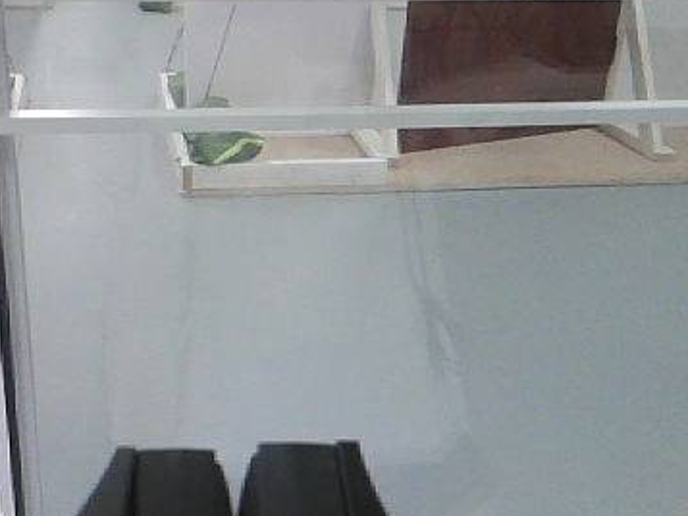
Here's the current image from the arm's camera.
Need the farther of the spot at pixel x=430, y=195 and the spot at pixel x=16, y=27 from the camera.
the spot at pixel x=430, y=195
The spot at pixel x=625, y=141 is less than 130 centimeters from camera, true?
yep
Check: the spot at pixel x=336, y=120 nearer than 31 centimeters to camera?
nope
what is distance of the spot at pixel x=33, y=380 to the camera
53.2 centimeters
How far is the spot at pixel x=122, y=151 from where the picture was taken?
48.3 centimeters
